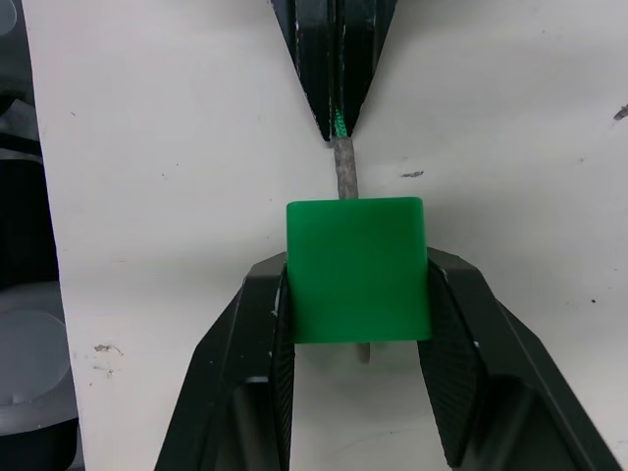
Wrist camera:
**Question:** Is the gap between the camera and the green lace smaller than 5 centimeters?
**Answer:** Not in view.

**Question:** Please report the distance between the lens and the bright green plastic cube.
**Answer:** 7.8 centimeters.

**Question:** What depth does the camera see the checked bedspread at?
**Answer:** Not in view.

